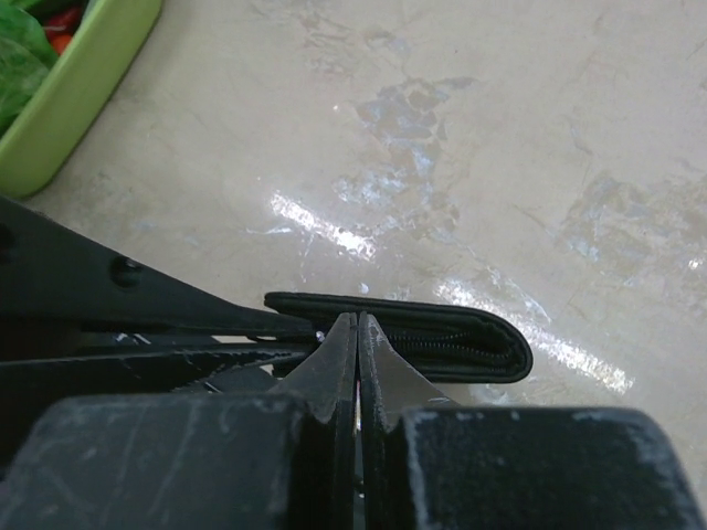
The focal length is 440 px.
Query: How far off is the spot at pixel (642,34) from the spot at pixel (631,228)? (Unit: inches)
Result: 7.5
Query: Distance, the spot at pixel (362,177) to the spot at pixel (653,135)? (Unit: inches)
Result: 10.3
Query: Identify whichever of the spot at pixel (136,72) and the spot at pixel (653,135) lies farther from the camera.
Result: spot at pixel (136,72)
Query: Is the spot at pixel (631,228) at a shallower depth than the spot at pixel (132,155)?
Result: yes
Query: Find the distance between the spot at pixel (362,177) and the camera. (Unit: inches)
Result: 16.4
